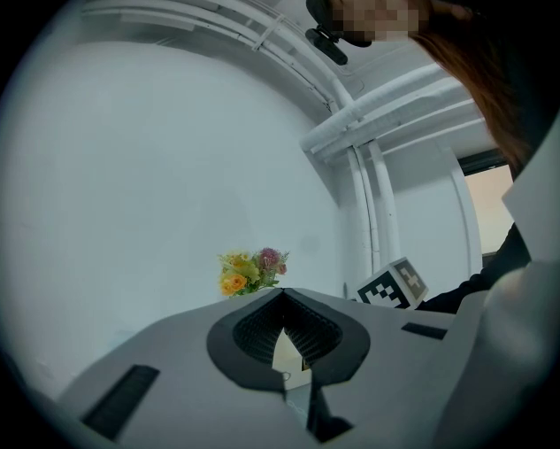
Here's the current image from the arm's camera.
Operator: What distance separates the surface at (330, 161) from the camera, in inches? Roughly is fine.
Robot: 52 inches
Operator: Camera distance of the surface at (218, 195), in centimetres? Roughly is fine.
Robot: 58 centimetres
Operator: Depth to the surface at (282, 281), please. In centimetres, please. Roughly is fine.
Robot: 72 centimetres
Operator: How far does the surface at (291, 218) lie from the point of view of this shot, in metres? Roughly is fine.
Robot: 0.85 metres
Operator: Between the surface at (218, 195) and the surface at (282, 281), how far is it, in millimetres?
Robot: 566 millimetres
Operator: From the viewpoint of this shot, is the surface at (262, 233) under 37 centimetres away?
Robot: nope
